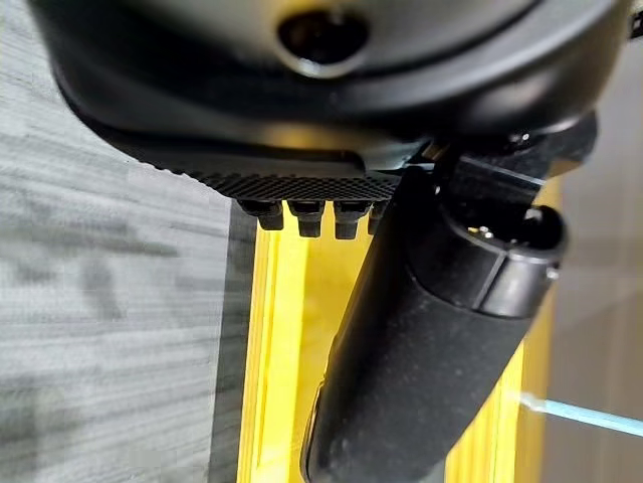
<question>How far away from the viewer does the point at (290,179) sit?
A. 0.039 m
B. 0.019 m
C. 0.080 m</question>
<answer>C</answer>
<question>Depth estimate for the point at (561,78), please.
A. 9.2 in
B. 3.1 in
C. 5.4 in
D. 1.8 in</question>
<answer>D</answer>
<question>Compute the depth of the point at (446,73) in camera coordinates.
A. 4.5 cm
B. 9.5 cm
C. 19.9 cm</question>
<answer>A</answer>
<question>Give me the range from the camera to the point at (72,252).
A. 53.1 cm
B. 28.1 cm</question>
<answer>A</answer>
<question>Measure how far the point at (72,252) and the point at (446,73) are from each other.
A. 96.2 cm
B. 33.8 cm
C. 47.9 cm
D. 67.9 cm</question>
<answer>D</answer>
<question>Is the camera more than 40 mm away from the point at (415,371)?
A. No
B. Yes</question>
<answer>B</answer>
